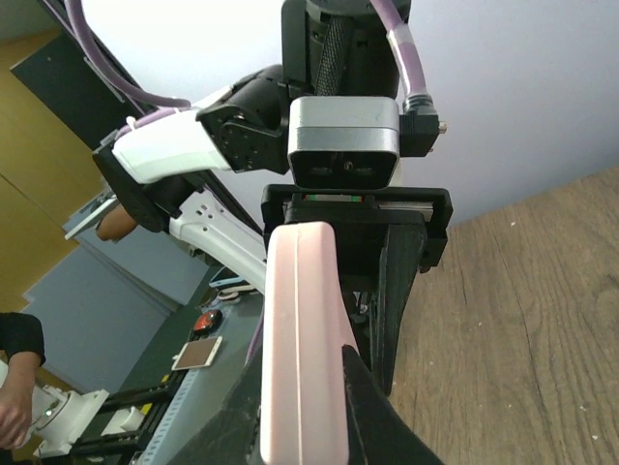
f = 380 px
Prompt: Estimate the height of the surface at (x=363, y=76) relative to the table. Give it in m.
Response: Its height is 0.361m.

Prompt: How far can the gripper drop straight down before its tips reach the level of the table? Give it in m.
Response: I'd estimate 0.334m.

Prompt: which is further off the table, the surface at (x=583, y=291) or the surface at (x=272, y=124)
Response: The surface at (x=272, y=124) is higher.

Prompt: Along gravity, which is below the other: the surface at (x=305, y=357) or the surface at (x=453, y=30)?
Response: The surface at (x=453, y=30) is lower.

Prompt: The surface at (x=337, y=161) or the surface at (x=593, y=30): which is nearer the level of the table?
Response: It's the surface at (x=593, y=30).

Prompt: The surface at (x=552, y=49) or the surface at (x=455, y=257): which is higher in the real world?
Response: It's the surface at (x=552, y=49).

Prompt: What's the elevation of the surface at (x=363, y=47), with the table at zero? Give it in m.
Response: Its height is 0.374m.

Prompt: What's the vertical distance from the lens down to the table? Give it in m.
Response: The camera is at 0.397m.

